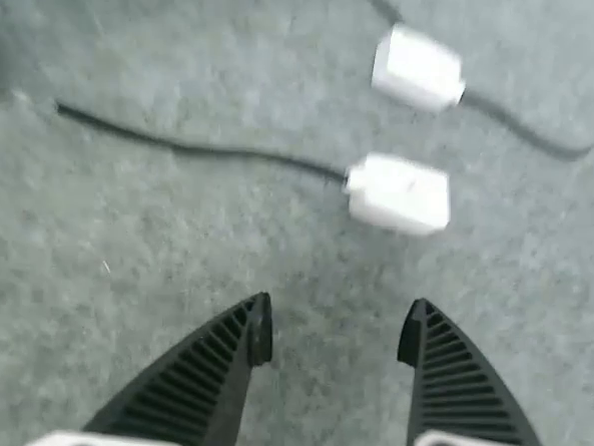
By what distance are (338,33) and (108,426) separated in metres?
0.245

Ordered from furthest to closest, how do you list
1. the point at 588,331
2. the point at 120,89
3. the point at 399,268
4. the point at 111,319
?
the point at 588,331, the point at 399,268, the point at 120,89, the point at 111,319

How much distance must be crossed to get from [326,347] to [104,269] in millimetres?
100

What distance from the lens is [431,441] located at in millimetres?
72

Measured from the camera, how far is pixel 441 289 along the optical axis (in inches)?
9.42

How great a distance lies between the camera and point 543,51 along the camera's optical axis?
1.115ft

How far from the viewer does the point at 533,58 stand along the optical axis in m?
0.333

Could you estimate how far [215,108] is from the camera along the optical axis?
0.220m

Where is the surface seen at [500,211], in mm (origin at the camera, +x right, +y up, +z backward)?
(125, 7, -273)

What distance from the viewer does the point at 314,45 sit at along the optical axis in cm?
25.7

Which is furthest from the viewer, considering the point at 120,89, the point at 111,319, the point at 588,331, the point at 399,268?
the point at 588,331

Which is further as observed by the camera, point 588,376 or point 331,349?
point 588,376

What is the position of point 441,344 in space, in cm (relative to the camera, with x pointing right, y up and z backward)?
(3.4, -2.9, -10.7)

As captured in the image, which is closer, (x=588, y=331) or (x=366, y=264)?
(x=366, y=264)

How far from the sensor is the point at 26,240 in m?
0.174

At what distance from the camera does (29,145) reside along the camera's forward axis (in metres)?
0.184

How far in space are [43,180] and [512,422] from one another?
0.590 feet

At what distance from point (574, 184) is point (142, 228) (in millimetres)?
283

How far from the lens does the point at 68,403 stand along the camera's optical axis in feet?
0.538

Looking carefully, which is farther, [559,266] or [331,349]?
[559,266]

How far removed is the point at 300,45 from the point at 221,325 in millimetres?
189

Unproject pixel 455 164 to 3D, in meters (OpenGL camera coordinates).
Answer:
(0.096, 0.035, -0.271)

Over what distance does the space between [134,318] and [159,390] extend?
98mm
